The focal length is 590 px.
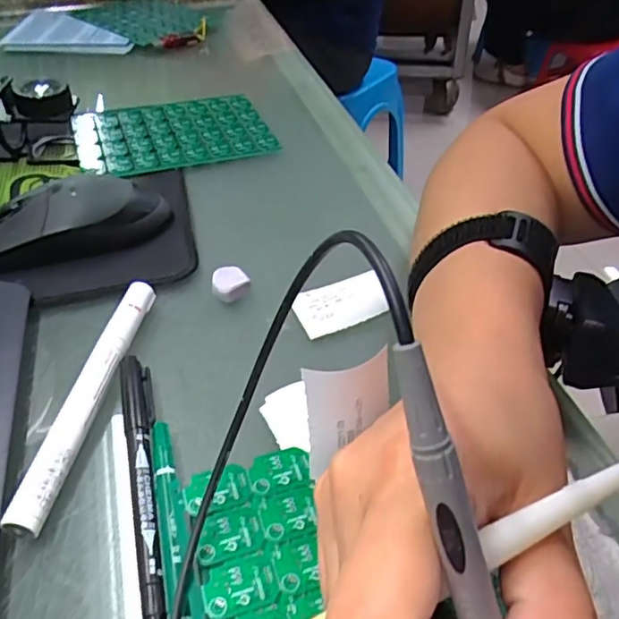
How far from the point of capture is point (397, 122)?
1.519 m

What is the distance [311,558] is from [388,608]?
93 millimetres

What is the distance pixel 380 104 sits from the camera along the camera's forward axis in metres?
1.399

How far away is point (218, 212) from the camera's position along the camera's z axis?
0.413 m

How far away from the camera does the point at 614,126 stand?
11.69 inches

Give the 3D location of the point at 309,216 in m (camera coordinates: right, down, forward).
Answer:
(0.000, -0.065, 0.411)

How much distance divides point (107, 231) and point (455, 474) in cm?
29.7

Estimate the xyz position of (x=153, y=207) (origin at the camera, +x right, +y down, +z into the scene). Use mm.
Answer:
(-102, -67, 384)

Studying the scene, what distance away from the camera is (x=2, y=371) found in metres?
0.288

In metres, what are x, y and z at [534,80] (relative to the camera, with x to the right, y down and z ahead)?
(0.919, -0.937, 2.410)

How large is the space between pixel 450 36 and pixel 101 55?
1688 mm

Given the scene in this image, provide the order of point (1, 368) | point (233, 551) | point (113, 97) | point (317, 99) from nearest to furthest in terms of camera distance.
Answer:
point (233, 551), point (1, 368), point (317, 99), point (113, 97)

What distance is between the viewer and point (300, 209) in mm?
417

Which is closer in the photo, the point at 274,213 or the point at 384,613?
the point at 384,613

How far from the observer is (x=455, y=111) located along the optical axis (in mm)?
2167

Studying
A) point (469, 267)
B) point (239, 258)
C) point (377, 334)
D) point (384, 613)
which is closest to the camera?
point (384, 613)

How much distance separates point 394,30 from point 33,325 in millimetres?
1880

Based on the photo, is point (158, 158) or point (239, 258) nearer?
point (239, 258)

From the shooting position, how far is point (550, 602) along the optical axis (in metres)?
0.138

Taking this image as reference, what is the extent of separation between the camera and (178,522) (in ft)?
0.741

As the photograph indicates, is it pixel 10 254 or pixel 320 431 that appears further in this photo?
pixel 10 254

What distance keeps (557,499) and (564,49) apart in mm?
2473

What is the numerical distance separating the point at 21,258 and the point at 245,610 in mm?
255
